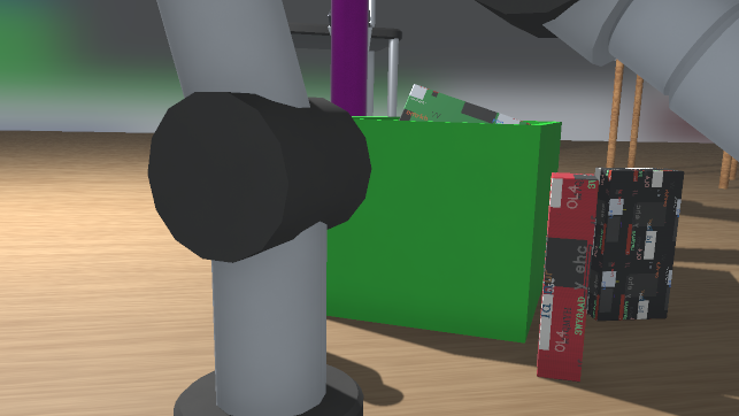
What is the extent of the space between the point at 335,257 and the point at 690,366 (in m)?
0.373

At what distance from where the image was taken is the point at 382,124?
2.057ft

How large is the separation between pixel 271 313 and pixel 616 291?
1.491 feet

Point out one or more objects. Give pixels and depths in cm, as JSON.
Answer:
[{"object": "box", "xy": [633, 243], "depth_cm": 66.4}]

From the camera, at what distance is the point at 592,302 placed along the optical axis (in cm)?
68.4

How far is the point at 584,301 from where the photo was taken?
50.6 cm

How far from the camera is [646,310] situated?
0.680 m

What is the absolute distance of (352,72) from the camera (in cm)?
100.3

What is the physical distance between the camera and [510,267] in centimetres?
60.0

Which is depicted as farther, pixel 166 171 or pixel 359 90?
pixel 359 90

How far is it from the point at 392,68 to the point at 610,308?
48.32 inches

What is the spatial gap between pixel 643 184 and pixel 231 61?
487 millimetres

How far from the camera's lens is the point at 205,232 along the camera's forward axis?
0.355m

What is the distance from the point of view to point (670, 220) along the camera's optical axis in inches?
26.19

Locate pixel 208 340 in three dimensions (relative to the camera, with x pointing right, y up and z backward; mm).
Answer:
(-160, -132, -605)

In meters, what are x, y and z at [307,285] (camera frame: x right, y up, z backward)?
(-0.039, -0.049, -0.381)
